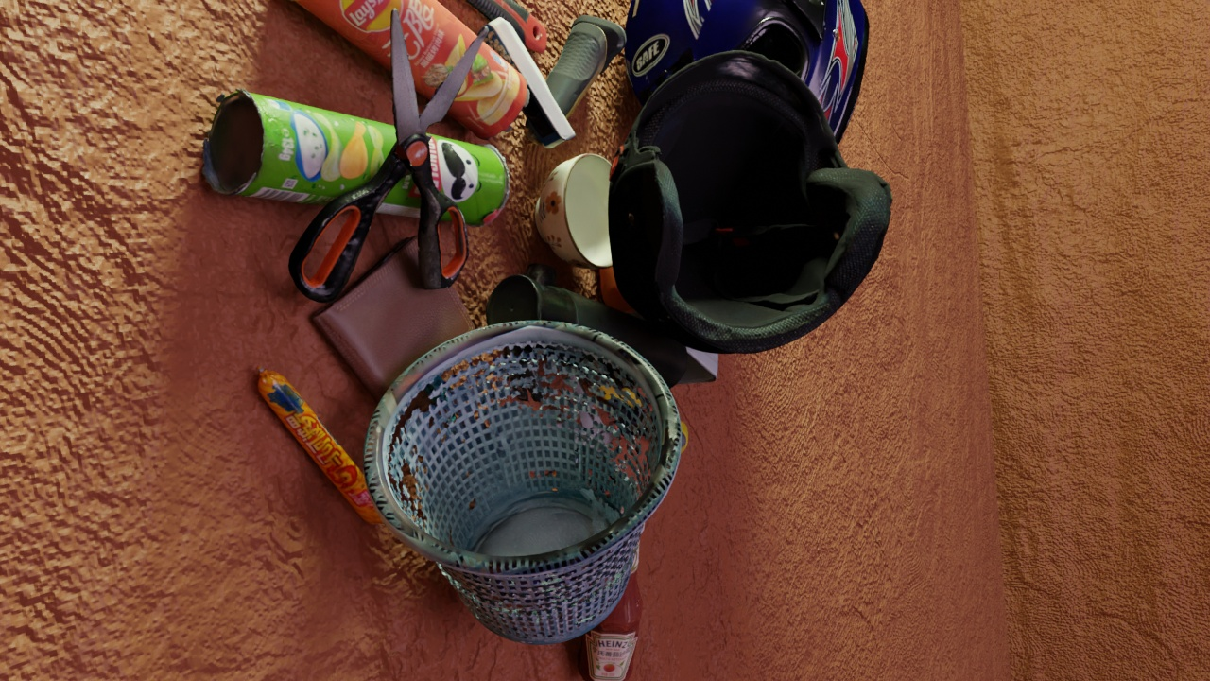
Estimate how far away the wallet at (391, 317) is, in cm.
69.8
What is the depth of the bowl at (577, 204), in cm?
86.8
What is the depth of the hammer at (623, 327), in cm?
92.8
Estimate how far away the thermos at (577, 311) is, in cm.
82.1
